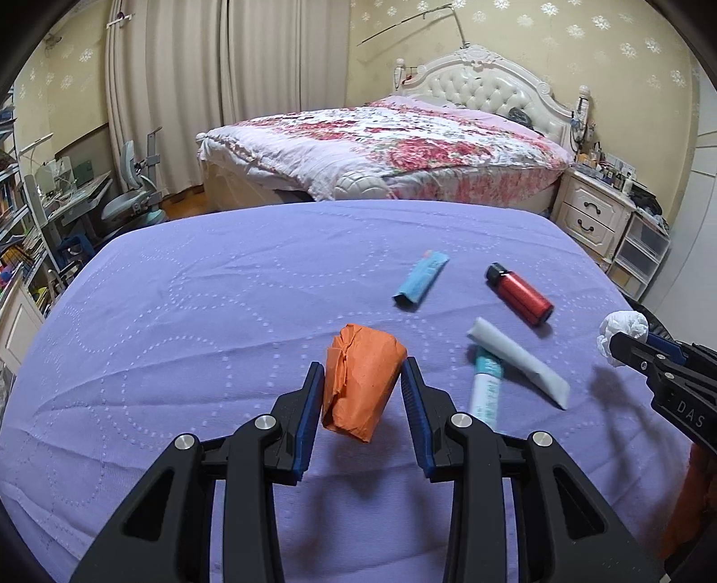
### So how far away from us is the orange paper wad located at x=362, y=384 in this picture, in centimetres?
I'd estimate 10.6 centimetres.

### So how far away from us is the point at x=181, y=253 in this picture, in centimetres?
I'd estimate 27.8 centimetres.

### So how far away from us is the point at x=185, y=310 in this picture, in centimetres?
I'd estimate 20.7 centimetres.

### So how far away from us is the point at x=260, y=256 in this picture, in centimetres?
I'd estimate 26.7 centimetres.

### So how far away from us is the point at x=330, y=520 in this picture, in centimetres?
I'd estimate 9.9 centimetres.

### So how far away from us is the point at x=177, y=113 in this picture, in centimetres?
I'd estimate 163.5 centimetres.

